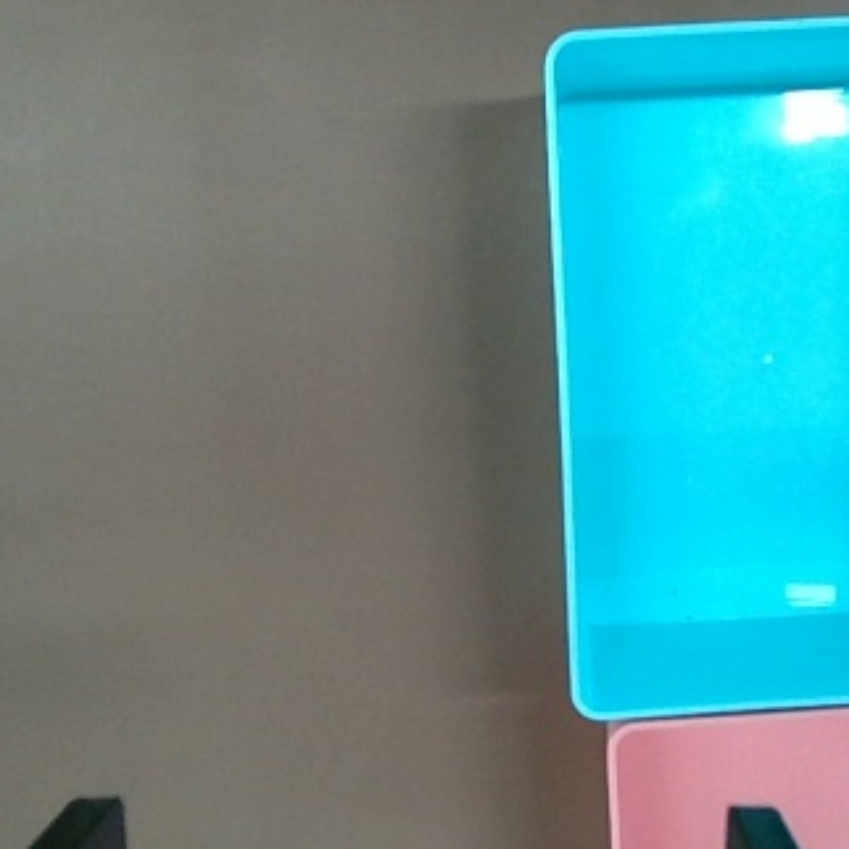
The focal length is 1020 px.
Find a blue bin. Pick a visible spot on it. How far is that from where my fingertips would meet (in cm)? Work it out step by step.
Where the fingertips would meet: pixel (435, 829), depth ≈ 16.4 cm
Blue bin: pixel (821, 214), depth ≈ 55.1 cm
Ahead = object depth − fingertip depth = 55.1 − 16.4 = 38.7 cm
Right of the fingertips ≈ 18.3 cm
Down from the fingertips ≈ -19.1 cm
Total distance = √(ahead² + right² + down²) = √(38.7² + 18.3² + (-19.1)²) = 46.9 cm
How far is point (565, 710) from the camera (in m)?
0.60
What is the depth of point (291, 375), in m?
0.56
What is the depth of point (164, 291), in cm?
55.6
